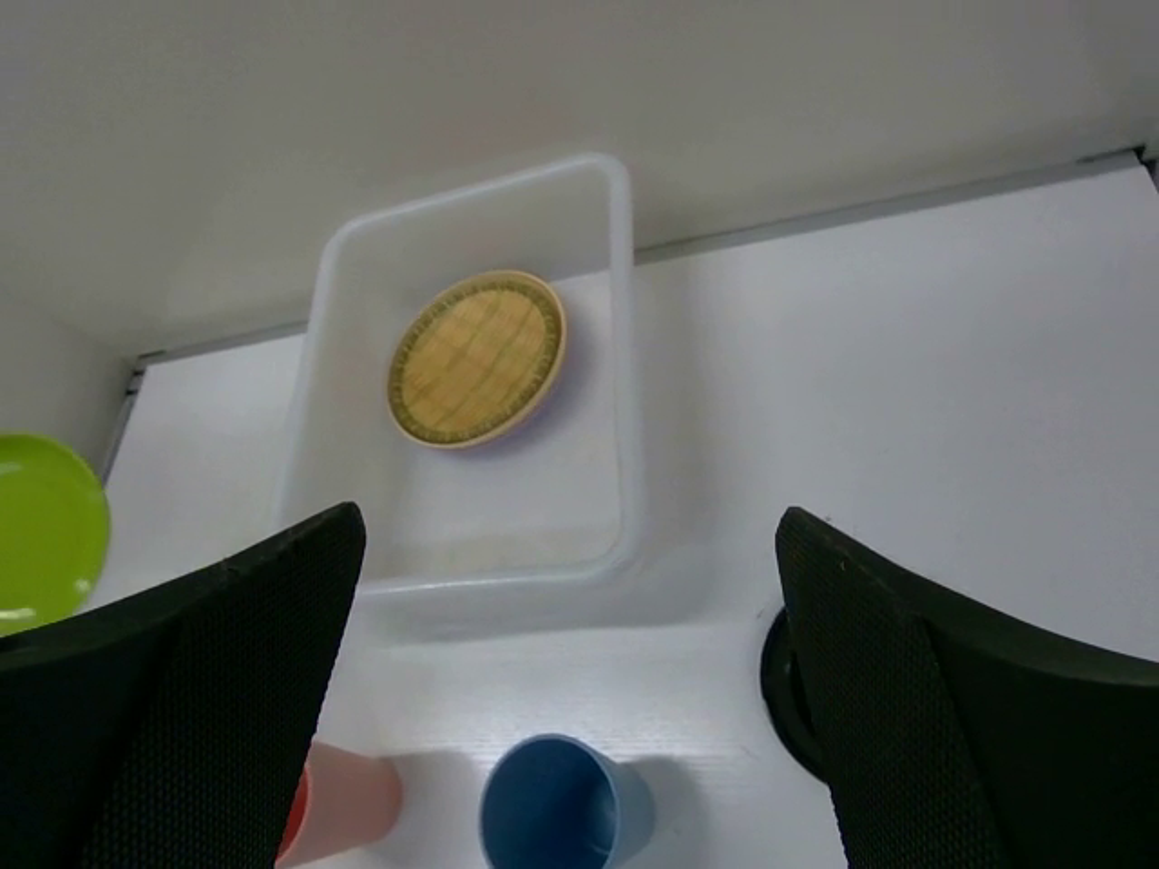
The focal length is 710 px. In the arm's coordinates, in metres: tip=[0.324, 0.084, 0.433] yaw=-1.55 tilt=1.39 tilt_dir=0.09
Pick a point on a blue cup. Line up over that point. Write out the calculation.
Blue cup: pixel (565, 806)
Going straight down, the gripper lands at: (791, 729)
Offset right in the picture ~ -0.154 m
Offset up in the picture ~ -0.049 m
Picture right, in the arm's axes = (cos(yaw), sin(yaw)) = (cos(-1.55), sin(-1.55)) = (0.021, -1.000)
Picture up, in the arm's axes = (-sin(yaw), cos(yaw)) = (1.000, 0.021)
Move = offset right * picture right + offset up * picture up = -0.154 * (0.021, -1.000) + (-0.049) * (1.000, 0.021) = (-0.052, 0.153) m
Target = tip + move = (0.324, 0.084) + (-0.052, 0.153) = (0.272, 0.237) m
Distance to move = sqrt((-0.052)**2 + 0.153**2) = 0.162 m
Lined up already (within 0.02 m)? 0.162 >= 0.02, so no
